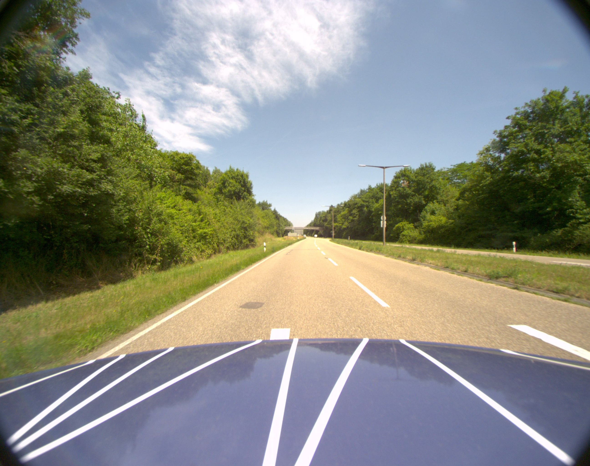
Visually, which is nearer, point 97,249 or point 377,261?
point 97,249

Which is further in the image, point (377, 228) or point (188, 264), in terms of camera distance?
point (377, 228)

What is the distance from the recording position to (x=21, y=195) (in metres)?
4.53

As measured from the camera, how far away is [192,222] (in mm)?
15299

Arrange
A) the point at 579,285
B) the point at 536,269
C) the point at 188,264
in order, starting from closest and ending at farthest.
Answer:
1. the point at 579,285
2. the point at 536,269
3. the point at 188,264

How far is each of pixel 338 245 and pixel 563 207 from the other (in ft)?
69.8

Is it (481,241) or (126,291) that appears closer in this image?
(126,291)

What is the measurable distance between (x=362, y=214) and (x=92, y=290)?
5932 cm

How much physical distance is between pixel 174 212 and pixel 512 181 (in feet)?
98.6

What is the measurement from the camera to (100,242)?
8434 millimetres

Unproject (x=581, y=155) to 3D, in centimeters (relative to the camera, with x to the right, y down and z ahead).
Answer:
(2251, -629, 1635)

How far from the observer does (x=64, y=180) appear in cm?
517

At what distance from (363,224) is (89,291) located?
57.8 metres

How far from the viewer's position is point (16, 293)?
5464 mm

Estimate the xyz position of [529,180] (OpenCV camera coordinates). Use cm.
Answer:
(2118, -495, 1879)

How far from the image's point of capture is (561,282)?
19.3 ft

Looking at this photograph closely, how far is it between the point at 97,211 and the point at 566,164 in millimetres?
29516

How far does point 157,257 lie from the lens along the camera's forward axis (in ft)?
32.8

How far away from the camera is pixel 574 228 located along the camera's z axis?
54.3 ft

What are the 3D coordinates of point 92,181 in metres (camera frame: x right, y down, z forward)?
(-5.59, -1.47, 5.69)

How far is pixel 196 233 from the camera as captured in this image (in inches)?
595

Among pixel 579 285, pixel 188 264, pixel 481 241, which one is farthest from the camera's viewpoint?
pixel 481 241

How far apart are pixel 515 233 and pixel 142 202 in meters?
30.9
